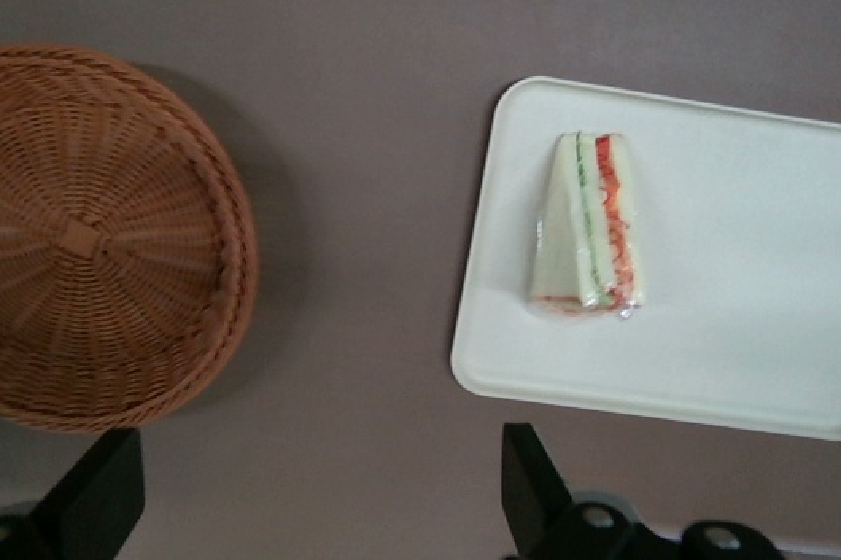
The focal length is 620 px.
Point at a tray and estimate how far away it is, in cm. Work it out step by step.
Pixel: (779, 315)
Endpoints: (666, 418), (716, 106)
Size in the image = sqrt((716 - 666)^2 + (418 - 106)^2) = 316 px
Physical size: about 27.0 cm
Distance = focal length * physical size / size in the image = 620 * 27.0 / 316 = 53.0 cm
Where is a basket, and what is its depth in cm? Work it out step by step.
Pixel: (58, 237)
Endpoints: (73, 51), (73, 430)
Size in the image = 430 - 51 = 379 px
Physical size: about 28.8 cm
Distance = focal length * physical size / size in the image = 620 * 28.8 / 379 = 47.1 cm
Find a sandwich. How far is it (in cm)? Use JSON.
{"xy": [589, 228], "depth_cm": 43.4}
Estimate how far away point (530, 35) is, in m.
0.470
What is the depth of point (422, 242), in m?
0.507
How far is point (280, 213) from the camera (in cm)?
50.0
